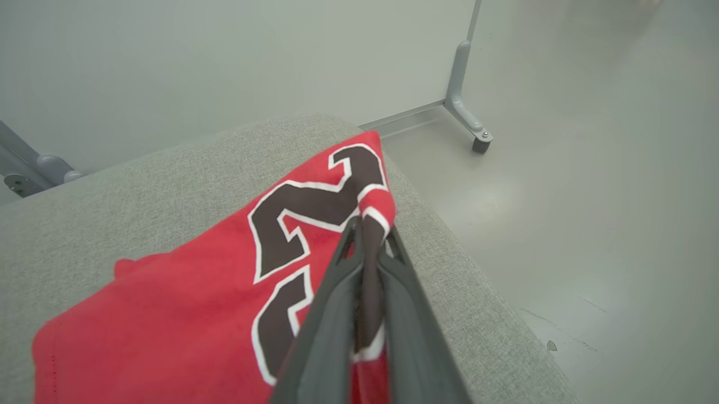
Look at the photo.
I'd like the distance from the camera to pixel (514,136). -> approx. 89.7 centimeters
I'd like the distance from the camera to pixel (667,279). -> approx. 58.8 centimeters
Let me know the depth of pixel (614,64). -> approx. 100.6 centimeters
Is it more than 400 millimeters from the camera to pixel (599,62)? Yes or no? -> yes
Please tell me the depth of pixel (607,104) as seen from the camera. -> approx. 92.2 centimeters
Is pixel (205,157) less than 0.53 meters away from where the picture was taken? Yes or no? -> yes
